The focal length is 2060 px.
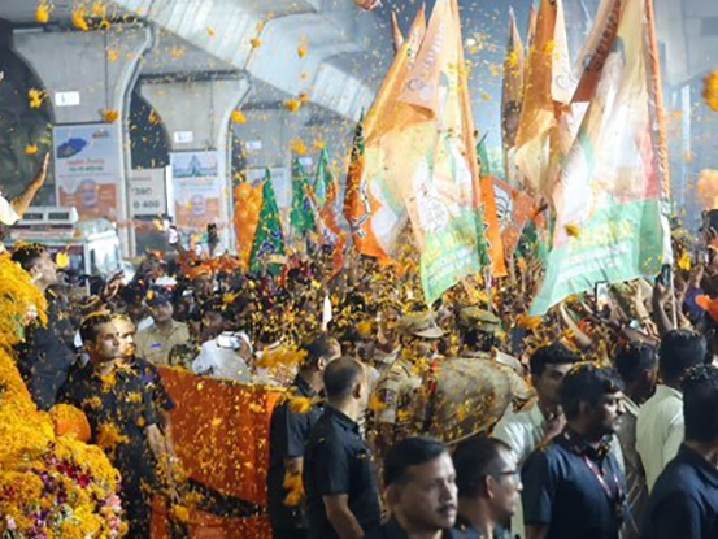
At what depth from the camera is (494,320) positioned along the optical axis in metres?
11.7

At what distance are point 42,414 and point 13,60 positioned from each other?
3623 cm

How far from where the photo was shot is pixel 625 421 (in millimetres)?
9096

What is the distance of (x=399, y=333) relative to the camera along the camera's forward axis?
495 inches

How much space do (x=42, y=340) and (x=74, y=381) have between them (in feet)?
1.90

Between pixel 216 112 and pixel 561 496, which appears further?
pixel 216 112

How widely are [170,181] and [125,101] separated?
22.9ft

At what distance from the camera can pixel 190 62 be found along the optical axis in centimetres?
4670

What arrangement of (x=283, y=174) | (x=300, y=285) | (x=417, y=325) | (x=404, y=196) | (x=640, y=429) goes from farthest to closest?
(x=283, y=174)
(x=300, y=285)
(x=404, y=196)
(x=417, y=325)
(x=640, y=429)

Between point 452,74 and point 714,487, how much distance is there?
926 centimetres

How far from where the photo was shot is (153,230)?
42.4 metres

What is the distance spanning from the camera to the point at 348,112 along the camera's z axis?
7553cm

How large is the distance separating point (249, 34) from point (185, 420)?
36.6 m

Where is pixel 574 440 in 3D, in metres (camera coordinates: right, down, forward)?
(0.79, 0.63, 7.53)

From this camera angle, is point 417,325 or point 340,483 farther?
point 417,325

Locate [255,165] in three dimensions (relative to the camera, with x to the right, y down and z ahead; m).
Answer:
(-3.27, -3.27, 64.74)

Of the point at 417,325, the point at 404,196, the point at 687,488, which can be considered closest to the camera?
the point at 687,488

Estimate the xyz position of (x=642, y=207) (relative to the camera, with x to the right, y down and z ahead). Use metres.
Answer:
(1.68, -0.37, 12.18)

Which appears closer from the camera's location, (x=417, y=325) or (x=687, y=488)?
(x=687, y=488)

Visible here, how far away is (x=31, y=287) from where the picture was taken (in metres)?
10.4

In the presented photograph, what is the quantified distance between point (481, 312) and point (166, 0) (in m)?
28.4

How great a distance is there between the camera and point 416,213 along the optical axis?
49.7 feet

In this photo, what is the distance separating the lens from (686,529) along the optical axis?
6595 millimetres
